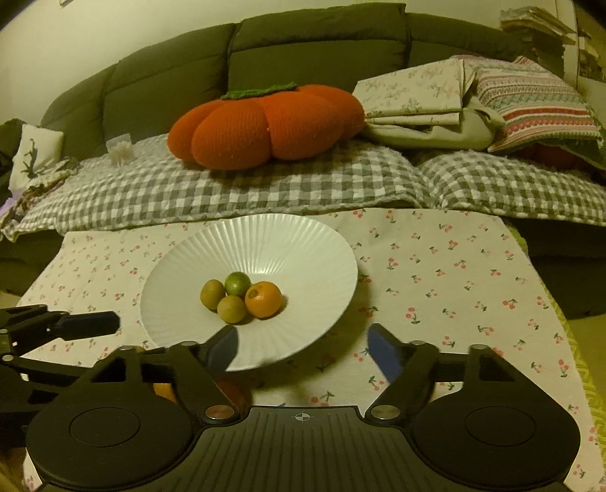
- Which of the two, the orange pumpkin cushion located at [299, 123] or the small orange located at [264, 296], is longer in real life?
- the orange pumpkin cushion
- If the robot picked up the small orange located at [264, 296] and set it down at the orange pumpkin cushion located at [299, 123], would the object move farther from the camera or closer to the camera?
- farther
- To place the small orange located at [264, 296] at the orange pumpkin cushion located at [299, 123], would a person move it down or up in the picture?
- up
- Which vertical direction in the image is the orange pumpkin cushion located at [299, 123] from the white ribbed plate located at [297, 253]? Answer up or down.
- up
